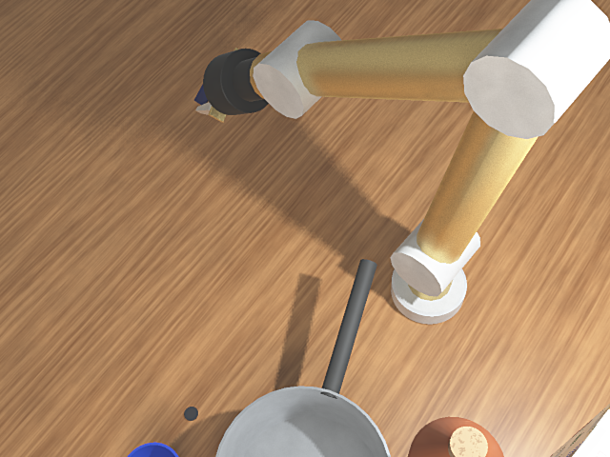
Which of these two is further from the camera: the surface at x=258, y=447, the surface at x=164, y=193?

surface at x=164, y=193

What is the depth value of the surface at x=540, y=57? (in cm) Leave out the unit.

48.3

Can you tell how far the surface at x=541, y=133 is from the camera? (in cm) Leave out the unit.

51.7

Estimate the true distance between the surface at x=172, y=289 and the surface at x=540, y=57. (in cm) Leave out the unit.

66.3

From the camera, how far is the surface at x=584, y=10? (in cm) Leave out the unit.

50.4

From this vantage point, how far off is the surface at x=576, y=109? (in cm) Leave out the unit.

111.2

Estimate depth: the surface at x=172, y=289. (in cm) Leave out the unit.

99.3

